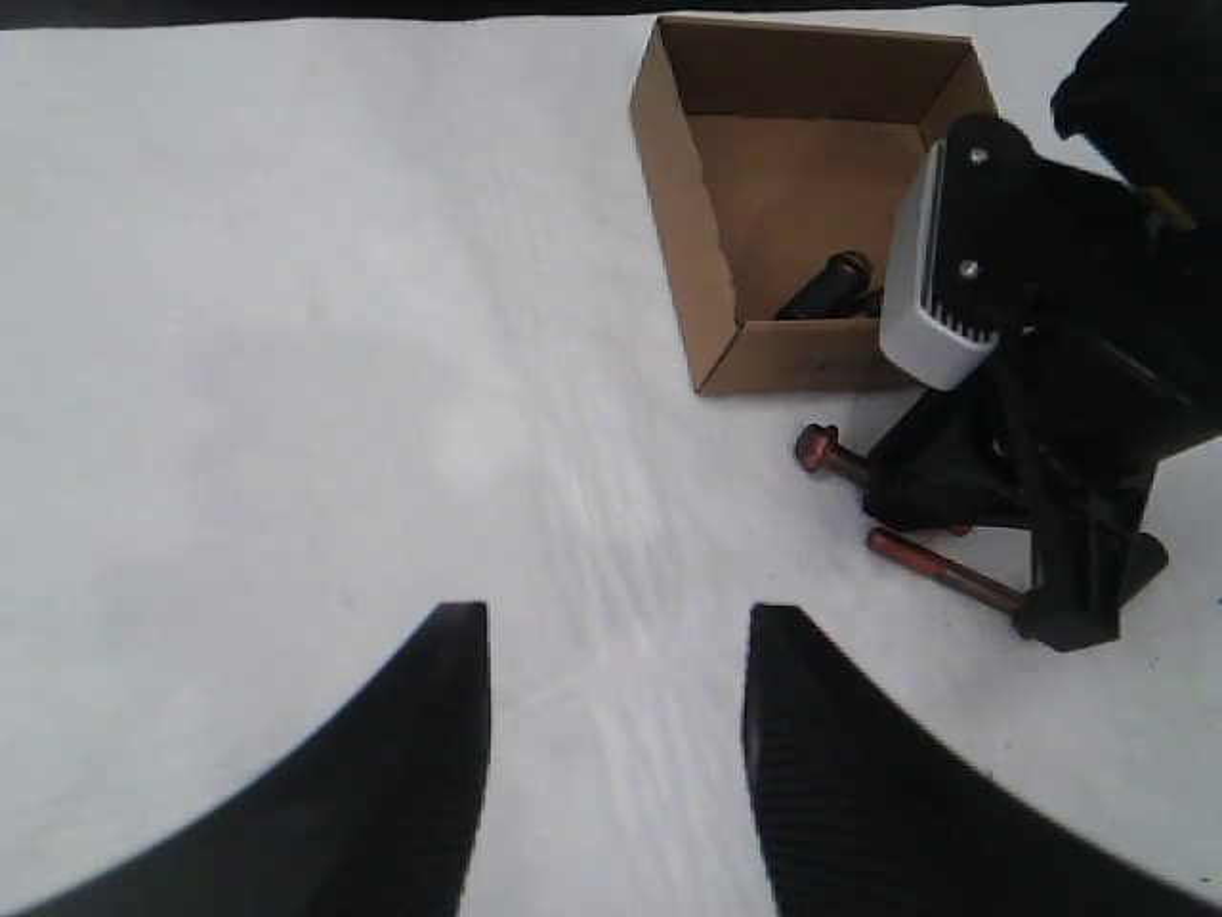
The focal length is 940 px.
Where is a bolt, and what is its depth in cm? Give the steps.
Location: (816, 449)
Opposite edges: (796, 443), (864, 461)
Span in the image = √((864 − 796)² + (461 − 443)²) = 70 px
Real span ≈ 2.6 cm
Distance from the camera = focal length × real span / span in the image = 940 × 2.6 / 70 = 34.9 cm
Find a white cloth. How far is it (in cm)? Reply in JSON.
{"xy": [340, 362], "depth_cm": 34.0}
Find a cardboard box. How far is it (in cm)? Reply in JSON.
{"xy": [787, 134], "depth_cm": 43.9}
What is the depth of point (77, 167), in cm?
34.8
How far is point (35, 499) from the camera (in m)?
0.296
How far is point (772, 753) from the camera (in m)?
0.103
